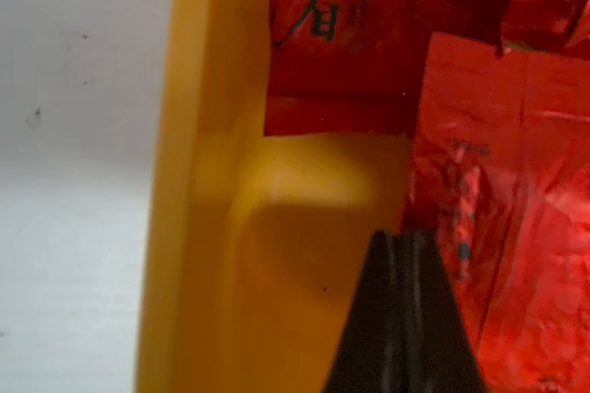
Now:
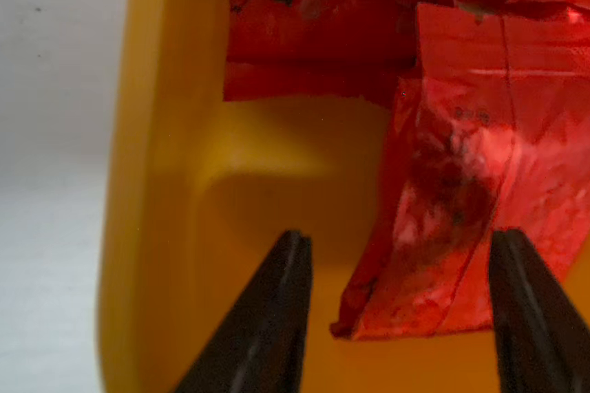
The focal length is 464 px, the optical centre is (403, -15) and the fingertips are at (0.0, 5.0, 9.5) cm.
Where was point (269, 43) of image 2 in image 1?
[310, 78]
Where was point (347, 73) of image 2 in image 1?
[390, 110]
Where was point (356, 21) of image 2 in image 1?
[399, 57]
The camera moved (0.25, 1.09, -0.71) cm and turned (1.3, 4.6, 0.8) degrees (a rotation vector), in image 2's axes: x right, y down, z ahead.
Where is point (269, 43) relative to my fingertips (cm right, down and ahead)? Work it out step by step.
In image 1: (310, 78)
Lens distortion: small
Corrected for the turn = (310, 78) rotated by (-1.3, -4.6, -0.8) degrees = (271, 93)
Shift in y = 93 - 43 = 50 px
Pixels from centre = 93 - (-15) = 108 px
Depth = (focal length * move down - pixels from centre * move ahead) / shift = (464 * 1.09 - 108 * (-0.71)) / 50 = (505.76 - (-76.68)) / 50 = 582.44 / 50 = 11.6 cm
Right of the camera = (x - centre x) * depth / focal length = (269 - 403) * 11.6 / 464 = -3.3 cm
Down from the camera = (y - centre y) * depth / focal length = (43 - (-15)) * 11.6 / 464 = 1.4 cm
From the fingertips = (right, down, depth) - fingertips = (-3.3, 1.4, 11.6) - (0.0, 5.0, 9.5) = (-3.3, -3.6, 2.1) cm
If I closed now, would that point be between the fingertips? no
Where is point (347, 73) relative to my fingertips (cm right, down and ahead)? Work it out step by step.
In image 1: (390, 110)
Lens distortion: small
Corrected for the turn = (390, 110) rotated by (-1.3, -4.6, -0.8) degrees = (354, 123)
Shift in y = 123 - 73 = 50 px
Pixels from centre = 123 - (-15) = 138 px
Depth = (focal length * move down - pixels from centre * move ahead) / shift = (464 * 1.09 - 138 * (-0.71)) / 50 = (505.76 - (-97.98)) / 50 = 603.74 / 50 = 12.1 cm
Right of the camera = (x - centre x) * depth / focal length = (347 - 403) * 12.1 / 464 = -1.5 cm
Down from the camera = (y - centre y) * depth / focal length = (73 - (-15)) * 12.1 / 464 = 2.3 cm
From the fingertips = (right, down, depth) - fingertips = (-1.5, 2.3, 12.1) - (0.0, 5.0, 9.5) = (-1.5, -2.7, 2.6) cm
If I closed now, would that point be between the fingertips? no
